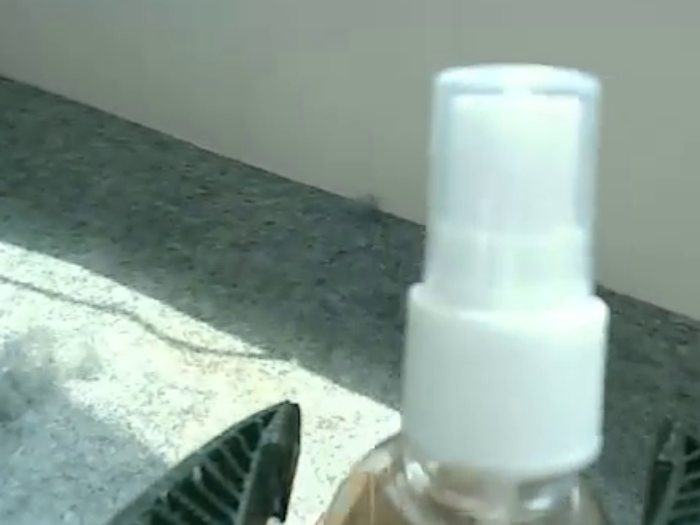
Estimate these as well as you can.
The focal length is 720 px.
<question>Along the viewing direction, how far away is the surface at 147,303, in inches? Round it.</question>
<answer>10 inches.</answer>
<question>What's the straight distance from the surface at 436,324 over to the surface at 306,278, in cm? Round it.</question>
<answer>It comes to 19 centimeters.</answer>
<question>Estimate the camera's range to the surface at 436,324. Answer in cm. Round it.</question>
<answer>The surface at 436,324 sits about 10 centimeters away.</answer>
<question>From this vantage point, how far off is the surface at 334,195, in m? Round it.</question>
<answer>The camera is 0.34 meters from the surface at 334,195.</answer>
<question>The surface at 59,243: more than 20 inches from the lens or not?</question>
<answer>No</answer>
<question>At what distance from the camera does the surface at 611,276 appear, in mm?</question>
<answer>Approximately 294 millimeters.</answer>
